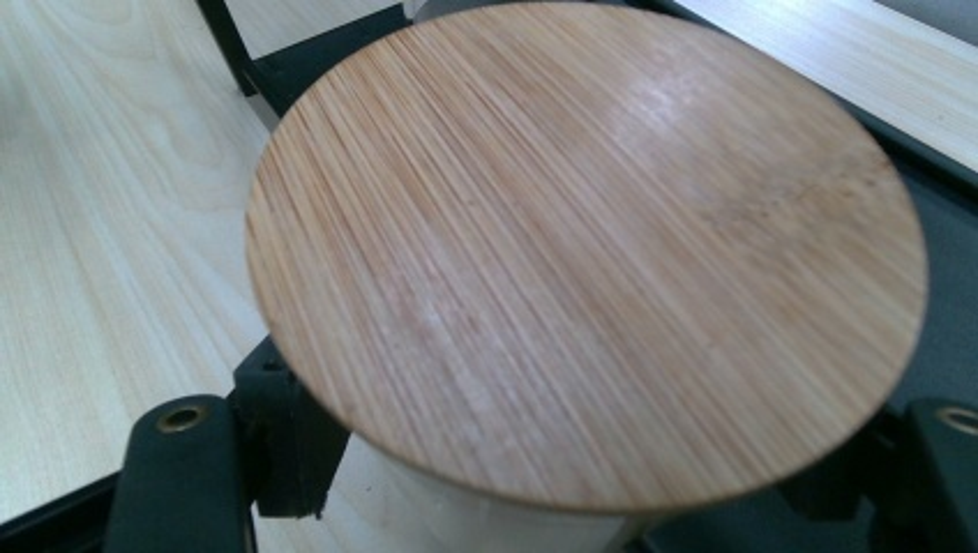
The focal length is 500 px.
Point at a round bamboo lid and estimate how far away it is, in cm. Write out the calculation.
Position in the image: (589, 252)
Opposite edges: (248, 232), (926, 284)
Size in the image = sqrt((926 - 248)**2 + (284 - 232)**2) = 680 px
Real size ~ 8.7 cm
Depth = focal length * real size / size in the image = 500 * 8.7 / 680 = 6.4 cm
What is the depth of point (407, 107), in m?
0.079
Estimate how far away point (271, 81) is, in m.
0.221
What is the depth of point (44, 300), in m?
0.178
